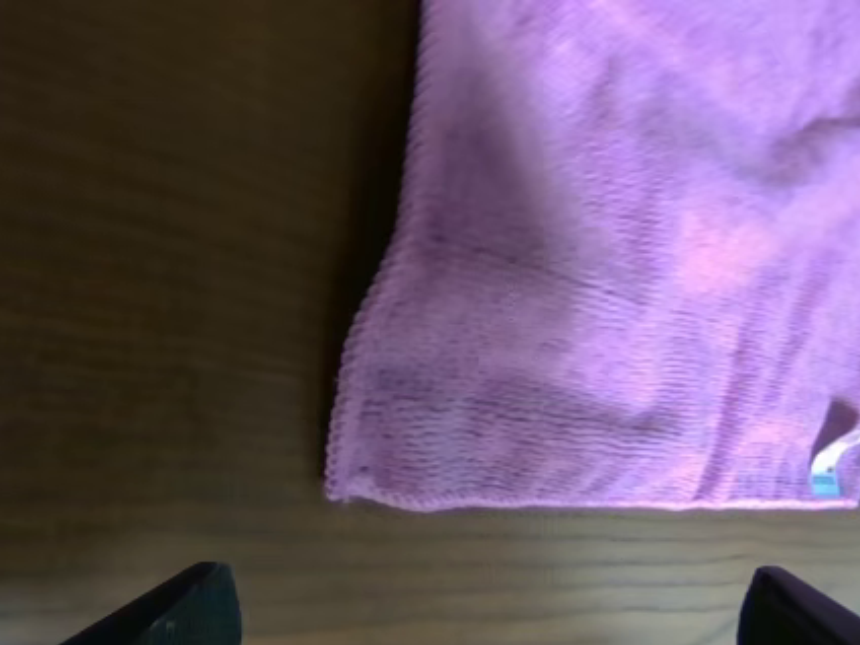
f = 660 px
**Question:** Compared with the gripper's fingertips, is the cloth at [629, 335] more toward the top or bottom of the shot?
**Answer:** The cloth at [629, 335] is nearer the top of the shot than the gripper's fingertips.

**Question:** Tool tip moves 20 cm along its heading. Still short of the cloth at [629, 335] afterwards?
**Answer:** Nope

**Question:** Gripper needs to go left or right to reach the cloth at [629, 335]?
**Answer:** The answer is right.

